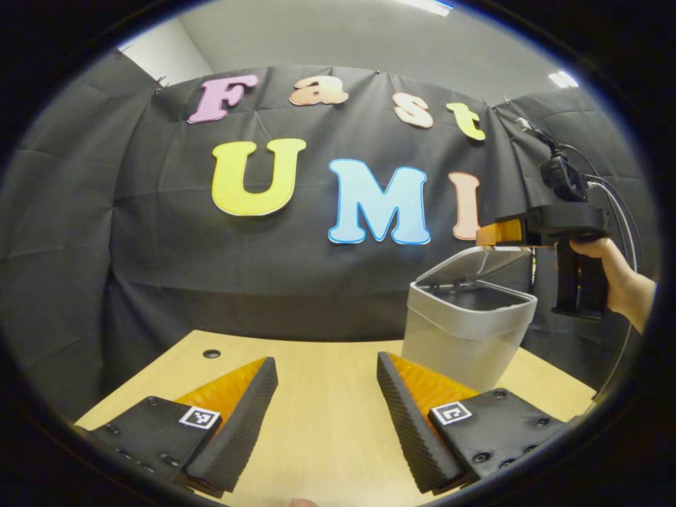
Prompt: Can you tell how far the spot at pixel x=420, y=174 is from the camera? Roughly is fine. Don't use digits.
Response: Seven hundred seven millimetres.

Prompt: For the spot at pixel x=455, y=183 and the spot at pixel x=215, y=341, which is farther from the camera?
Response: The spot at pixel x=455, y=183.

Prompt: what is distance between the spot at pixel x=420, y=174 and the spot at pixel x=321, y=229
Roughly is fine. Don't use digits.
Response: Four hundred nine millimetres.

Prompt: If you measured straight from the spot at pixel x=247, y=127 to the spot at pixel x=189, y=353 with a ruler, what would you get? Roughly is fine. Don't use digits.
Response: Eight hundred eighty-seven millimetres.

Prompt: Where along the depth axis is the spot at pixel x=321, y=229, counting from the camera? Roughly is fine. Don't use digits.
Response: Seven hundred one millimetres.

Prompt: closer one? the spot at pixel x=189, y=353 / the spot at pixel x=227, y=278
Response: The spot at pixel x=189, y=353.

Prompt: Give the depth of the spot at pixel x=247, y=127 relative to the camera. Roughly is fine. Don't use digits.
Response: Six hundred fifty-one millimetres.

